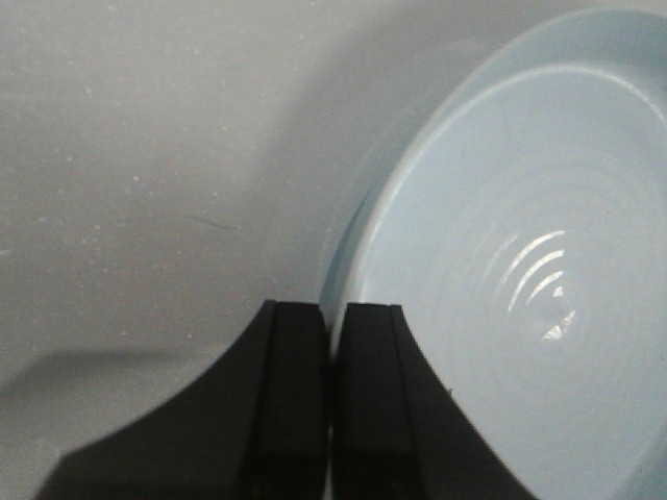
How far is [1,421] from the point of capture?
0.107 metres

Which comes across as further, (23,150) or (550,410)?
(550,410)

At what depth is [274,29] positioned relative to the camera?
0.395ft

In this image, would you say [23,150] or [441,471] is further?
[23,150]

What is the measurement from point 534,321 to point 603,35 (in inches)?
3.40

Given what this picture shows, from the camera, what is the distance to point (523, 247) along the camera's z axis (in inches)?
6.10

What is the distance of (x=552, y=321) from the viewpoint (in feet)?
0.536

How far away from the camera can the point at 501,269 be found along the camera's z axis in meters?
0.153

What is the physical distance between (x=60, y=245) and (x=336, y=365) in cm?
6.2

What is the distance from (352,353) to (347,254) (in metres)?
0.043

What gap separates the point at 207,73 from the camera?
11.5 cm

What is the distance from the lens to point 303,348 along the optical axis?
0.095 meters

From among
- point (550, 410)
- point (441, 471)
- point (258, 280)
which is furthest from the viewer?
point (550, 410)

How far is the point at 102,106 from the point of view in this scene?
0.352 feet

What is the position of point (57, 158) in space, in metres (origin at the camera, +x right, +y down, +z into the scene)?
(-0.056, -0.014, 0.105)

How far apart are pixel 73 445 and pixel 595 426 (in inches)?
6.42

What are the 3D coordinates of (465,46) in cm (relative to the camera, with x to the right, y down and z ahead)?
(3.7, -5.1, 14.4)

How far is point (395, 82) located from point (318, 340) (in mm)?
74

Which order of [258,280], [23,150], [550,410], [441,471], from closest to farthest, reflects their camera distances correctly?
[441,471] → [23,150] → [258,280] → [550,410]

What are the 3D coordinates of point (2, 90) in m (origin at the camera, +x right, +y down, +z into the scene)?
(-0.064, -0.026, 0.099)

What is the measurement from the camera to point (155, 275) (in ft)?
0.381

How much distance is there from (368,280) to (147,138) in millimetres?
64

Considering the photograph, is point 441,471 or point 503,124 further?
point 503,124
